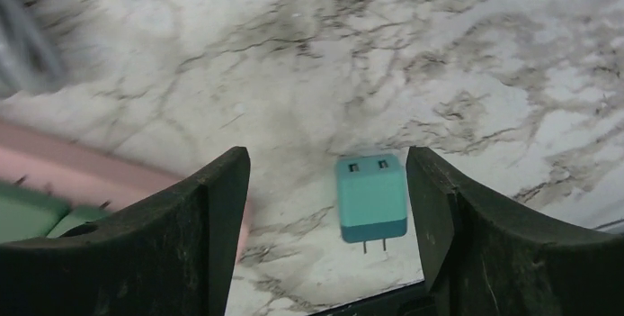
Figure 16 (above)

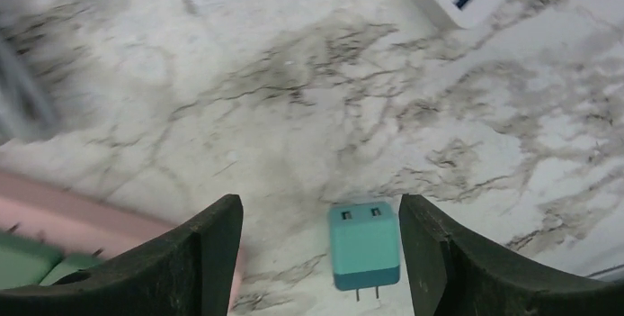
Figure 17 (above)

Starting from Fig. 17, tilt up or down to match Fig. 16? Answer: down
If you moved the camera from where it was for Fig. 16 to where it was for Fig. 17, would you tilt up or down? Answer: up
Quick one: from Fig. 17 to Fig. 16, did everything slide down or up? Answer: up
